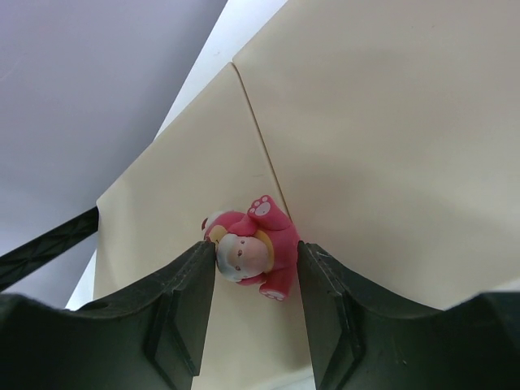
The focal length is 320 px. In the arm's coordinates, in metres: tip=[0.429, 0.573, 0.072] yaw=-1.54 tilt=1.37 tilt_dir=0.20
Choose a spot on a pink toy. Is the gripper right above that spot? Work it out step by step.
Pink toy: at (257, 241)
Spot straight below the gripper: (252, 234)
Gap right in the picture ≈ 0.004 m
Gap up in the picture ≈ -0.004 m
Picture right, in the arm's axes = (cos(yaw), sin(yaw)) = (cos(-1.54), sin(-1.54)) = (0.031, -1.000)
Picture up, in the arm's axes = (-sin(yaw), cos(yaw)) = (1.000, 0.031)
Move = gap right × picture right + gap up × picture up = 0.004 × (0.031, -1.000) + (-0.004) × (1.000, 0.031) = (-0.004, -0.004) m
New position = tip + move = (0.429, 0.573) + (-0.004, -0.004) = (0.425, 0.569) m
Distance to move = √((-0.004)² + (-0.004)²) = 0.006 m
Lined up (within 0.02 m)? 0.006 < 0.02, so yes
